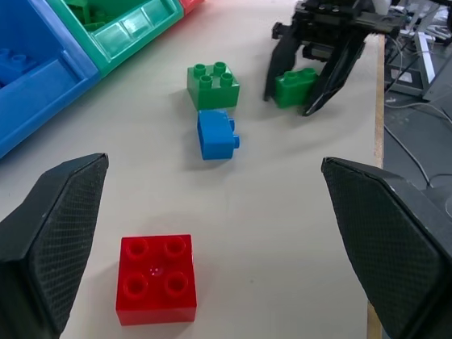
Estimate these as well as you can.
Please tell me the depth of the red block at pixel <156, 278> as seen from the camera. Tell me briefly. Depth: 12.7 cm.
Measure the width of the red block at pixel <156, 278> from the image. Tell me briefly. It measures about 3.1 cm.
